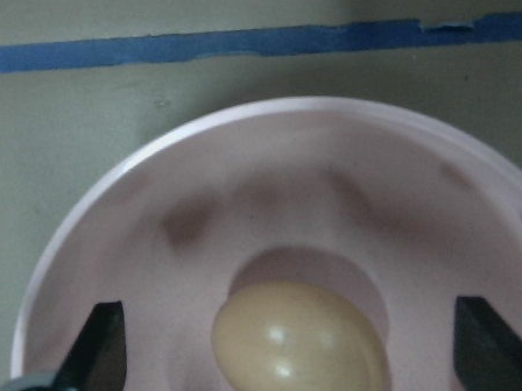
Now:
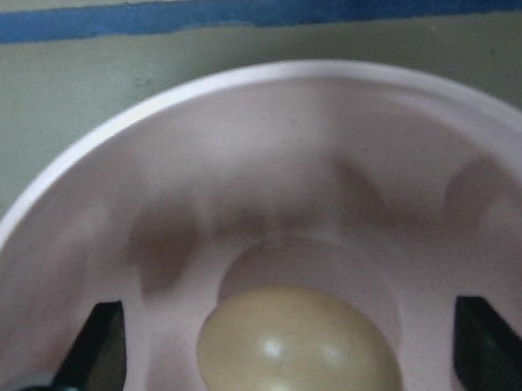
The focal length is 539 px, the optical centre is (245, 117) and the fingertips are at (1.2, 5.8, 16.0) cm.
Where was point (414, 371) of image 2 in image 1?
[399, 358]
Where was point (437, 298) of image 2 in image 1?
[419, 293]
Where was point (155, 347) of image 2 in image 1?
[174, 338]
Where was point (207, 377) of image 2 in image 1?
[221, 365]
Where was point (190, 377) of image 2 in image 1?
[205, 366]
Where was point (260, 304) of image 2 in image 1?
[264, 297]
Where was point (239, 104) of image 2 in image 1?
[249, 130]
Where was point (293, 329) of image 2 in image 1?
[294, 318]
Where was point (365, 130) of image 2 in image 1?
[356, 149]
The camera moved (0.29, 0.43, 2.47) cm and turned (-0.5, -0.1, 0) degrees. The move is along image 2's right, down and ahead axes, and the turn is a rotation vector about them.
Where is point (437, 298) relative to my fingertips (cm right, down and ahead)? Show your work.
Same point in image 1: (419, 293)
Lens distortion: small
Corrected for the turn = (419, 293) rotated by (0.5, 0.1, 0) degrees = (420, 288)
Parallax in x = 420 - 437 = -17 px
Pixels from centre = 420 - 245 = 175 px
Depth = (focal length · move right - pixels from centre · move ahead) / parallax = (539 · 0.29 - 175 · 2.47) / (-17) = (156.31 - 432.25) / (-17) = -275.94 / (-17) = 16.2 cm
Right of the camera = (x - centre x) · depth / focal length = (437 - 245) · 16.2 / 539 = 5.8 cm
Down from the camera = (y - centre y) · depth / focal length = (298 - 117) · 16.2 / 539 = 5.4 cm
Offset = (right, down, depth) - fingertips = (5.8, 5.4, 16.2) - (1.2, 5.8, 16.0) = (4.6, -0.4, 0.2) cm
Between the fingers? maybe
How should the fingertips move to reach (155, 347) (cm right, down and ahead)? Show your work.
Same point in image 1: (174, 338)
Lens distortion: small
Corrected for the turn = (174, 338) rotated by (0.5, 0.1, 0) degrees = (175, 332)
Parallax in x = 175 - 155 = 20 px
Pixels from centre = 175 - 245 = -70 px
Depth = (focal length · move right - pixels from centre · move ahead) / parallax = (539 · 0.29 - (-70) · 2.47) / 20 = (156.31 - (-172.9)) / 20 = 329.21 / 20 = 16.5 cm
Right of the camera = (x - centre x) · depth / focal length = (155 - 245) · 16.5 / 539 = -2.8 cm
Down from the camera = (y - centre y) · depth / focal length = (347 - 117) · 16.5 / 539 = 7.0 cm
Offset = (right, down, depth) - fingertips = (-2.8, 7.0, 16.5) - (1.2, 5.8, 16.0) = (-4.0, 1.2, 0.5) cm
Between the fingers? maybe
